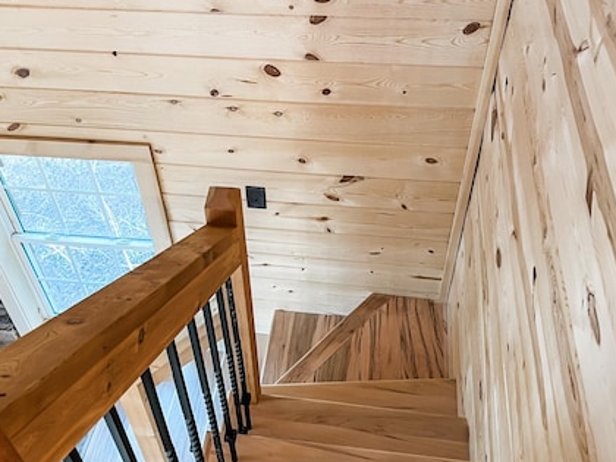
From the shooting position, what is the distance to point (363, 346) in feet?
10.3

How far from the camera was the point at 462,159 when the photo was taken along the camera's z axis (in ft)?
8.48

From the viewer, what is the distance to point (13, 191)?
3.40m

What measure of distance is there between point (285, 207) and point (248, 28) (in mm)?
939

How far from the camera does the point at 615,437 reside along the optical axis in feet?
2.88

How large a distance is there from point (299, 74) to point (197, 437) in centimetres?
142

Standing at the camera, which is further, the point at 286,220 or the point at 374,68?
the point at 286,220

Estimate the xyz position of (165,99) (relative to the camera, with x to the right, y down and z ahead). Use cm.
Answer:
(-58, -53, 255)

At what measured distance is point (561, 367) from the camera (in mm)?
1153

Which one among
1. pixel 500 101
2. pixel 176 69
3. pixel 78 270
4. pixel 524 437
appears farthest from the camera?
pixel 78 270

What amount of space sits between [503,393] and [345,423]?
2.41ft

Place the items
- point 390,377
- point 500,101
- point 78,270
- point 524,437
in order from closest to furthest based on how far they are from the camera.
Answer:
point 524,437, point 500,101, point 390,377, point 78,270

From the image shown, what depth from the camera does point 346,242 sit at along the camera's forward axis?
311 centimetres

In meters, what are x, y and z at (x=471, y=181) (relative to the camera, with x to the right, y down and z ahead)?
(0.66, -0.20, 2.62)

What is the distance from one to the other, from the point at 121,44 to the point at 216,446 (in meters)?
1.53

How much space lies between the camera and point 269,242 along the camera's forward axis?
3.19m

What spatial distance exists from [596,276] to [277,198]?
2038 mm

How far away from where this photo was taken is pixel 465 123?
2.46 m

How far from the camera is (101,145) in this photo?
2.75 metres

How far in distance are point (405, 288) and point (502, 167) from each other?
147 centimetres

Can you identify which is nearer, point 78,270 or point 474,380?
point 474,380

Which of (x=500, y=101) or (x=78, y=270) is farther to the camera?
(x=78, y=270)

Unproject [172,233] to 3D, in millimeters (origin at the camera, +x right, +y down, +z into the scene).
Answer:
(-685, 14, 3189)
